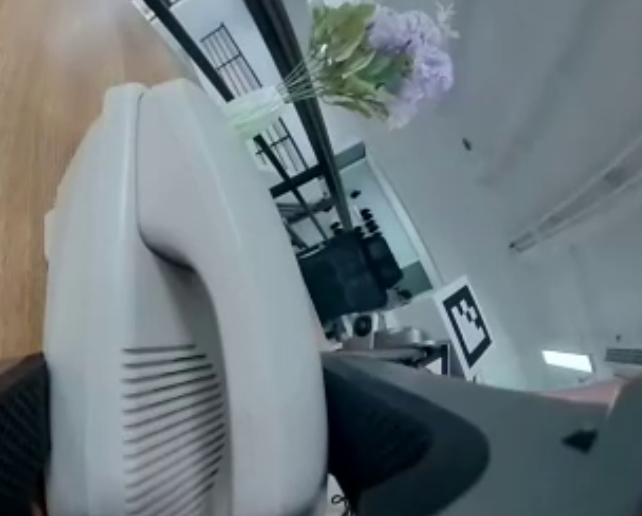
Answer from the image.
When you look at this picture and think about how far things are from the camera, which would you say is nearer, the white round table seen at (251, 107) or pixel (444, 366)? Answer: I don't see any white round table in this image.
what's the real distance pixel (176, 466) to pixel (140, 229)
Report lengths in cm. Answer: 5.9 centimetres
I need to know if pixel (104, 155) is closer than 4.2 centimetres to the camera. Write 1 for yes and 0 for no. Answer: 0
What's the 3D distance pixel (20, 347) to the handset seen at (182, 360), in cm? Answer: 6.0 centimetres
